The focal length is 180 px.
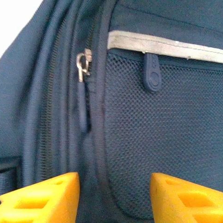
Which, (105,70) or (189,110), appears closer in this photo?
(105,70)

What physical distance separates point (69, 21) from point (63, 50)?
1.7 cm

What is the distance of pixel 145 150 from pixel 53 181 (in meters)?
0.056

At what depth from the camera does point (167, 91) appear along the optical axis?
118 mm

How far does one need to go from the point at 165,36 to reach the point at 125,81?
1.56 inches

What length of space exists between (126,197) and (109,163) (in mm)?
23

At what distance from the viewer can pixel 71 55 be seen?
4.12 inches

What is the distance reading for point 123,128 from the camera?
0.104 metres

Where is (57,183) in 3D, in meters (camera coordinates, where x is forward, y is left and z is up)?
(0.080, 0.023, -0.031)

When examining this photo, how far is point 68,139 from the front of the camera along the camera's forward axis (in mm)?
103

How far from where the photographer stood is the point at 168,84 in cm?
11.8

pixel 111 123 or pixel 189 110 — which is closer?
pixel 111 123

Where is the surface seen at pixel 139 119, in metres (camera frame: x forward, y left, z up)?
(0.108, -0.017, -0.005)

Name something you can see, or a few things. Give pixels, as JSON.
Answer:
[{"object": "mesh pocket", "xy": [174, 139]}]

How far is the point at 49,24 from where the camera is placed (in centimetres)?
11.1

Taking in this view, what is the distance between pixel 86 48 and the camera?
0.103 meters

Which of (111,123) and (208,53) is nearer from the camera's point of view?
(111,123)

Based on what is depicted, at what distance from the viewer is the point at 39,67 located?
4.29 inches
